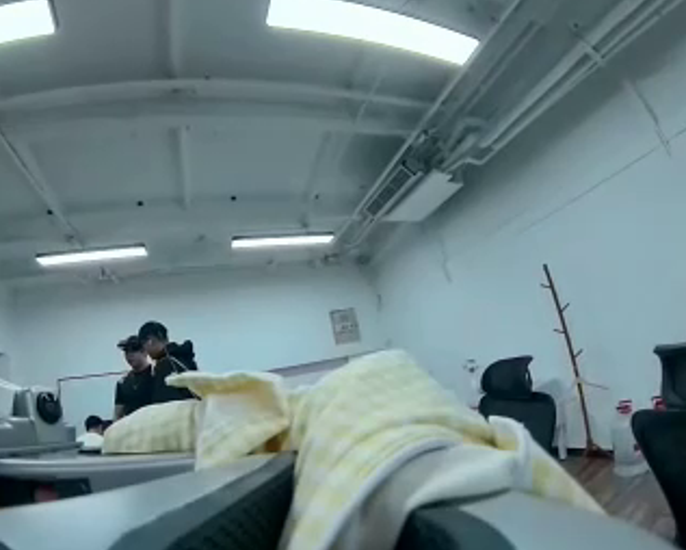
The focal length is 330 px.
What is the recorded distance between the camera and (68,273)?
3.48 metres

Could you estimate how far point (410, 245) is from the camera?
4.47 meters

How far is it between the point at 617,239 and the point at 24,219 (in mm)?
5625

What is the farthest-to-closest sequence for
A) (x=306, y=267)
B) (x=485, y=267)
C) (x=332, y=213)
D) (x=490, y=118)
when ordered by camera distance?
(x=306, y=267), (x=332, y=213), (x=485, y=267), (x=490, y=118)

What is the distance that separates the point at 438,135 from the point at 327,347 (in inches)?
126.07

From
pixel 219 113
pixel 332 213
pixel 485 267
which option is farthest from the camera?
pixel 332 213

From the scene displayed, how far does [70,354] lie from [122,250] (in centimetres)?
191.5

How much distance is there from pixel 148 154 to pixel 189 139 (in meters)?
0.44

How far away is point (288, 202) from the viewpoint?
3.96 m

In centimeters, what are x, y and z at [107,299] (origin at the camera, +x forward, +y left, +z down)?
(376.3, 316.6, 31.4)

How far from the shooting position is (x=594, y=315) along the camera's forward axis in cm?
220.2

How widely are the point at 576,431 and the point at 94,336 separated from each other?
543.7 centimetres

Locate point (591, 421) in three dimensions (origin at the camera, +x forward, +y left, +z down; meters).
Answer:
(2.154, -2.035, 1.159)

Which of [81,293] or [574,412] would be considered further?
[81,293]

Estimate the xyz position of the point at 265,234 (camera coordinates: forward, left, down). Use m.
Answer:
(3.586, 0.874, -0.454)

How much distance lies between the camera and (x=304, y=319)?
186.01 inches

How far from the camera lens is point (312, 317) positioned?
4778mm

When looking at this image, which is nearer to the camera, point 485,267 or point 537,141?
point 537,141

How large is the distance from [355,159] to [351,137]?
1.180 feet

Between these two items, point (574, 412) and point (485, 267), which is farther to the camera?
point (485, 267)

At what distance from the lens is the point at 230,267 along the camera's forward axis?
454.4cm

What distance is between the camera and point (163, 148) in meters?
2.63

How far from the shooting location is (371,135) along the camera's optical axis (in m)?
3.18
